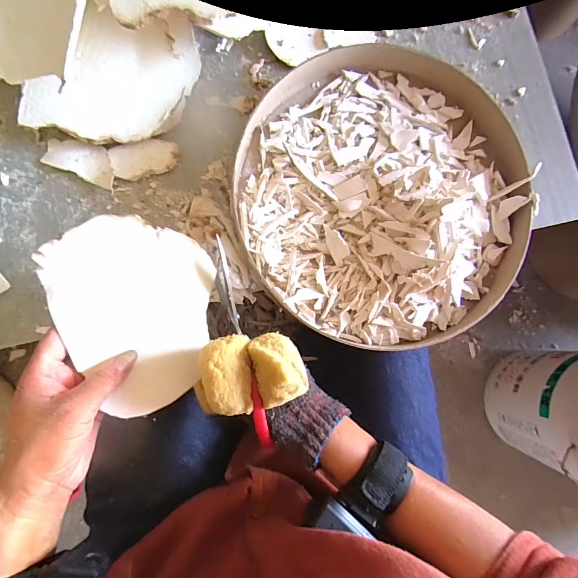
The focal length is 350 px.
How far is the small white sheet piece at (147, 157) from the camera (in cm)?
37.8
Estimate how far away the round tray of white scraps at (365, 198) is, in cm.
36.2
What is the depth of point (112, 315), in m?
0.281
